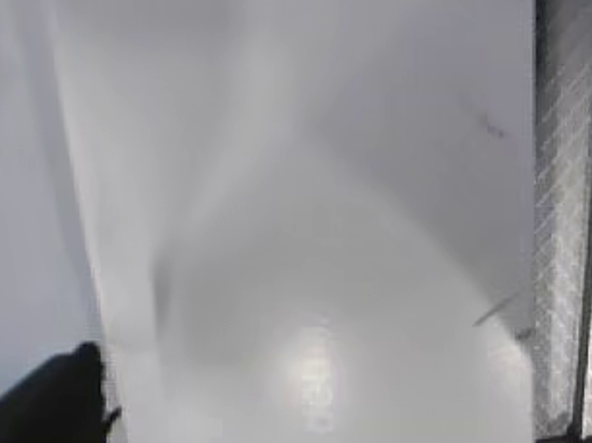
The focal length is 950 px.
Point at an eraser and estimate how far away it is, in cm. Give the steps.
Pixel: (318, 252)
Endpoints: (92, 253), (530, 251)
Span in pixels = √((530 - 92)² + (253 - 251)²) = 438 px
Physical span ≈ 6.0 cm
Depth = focal length × physical span / span in pixels = 950 × 6.0 / 438 = 13.0 cm
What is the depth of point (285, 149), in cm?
12.3
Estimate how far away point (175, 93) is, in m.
0.122
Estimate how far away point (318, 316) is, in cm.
13.1
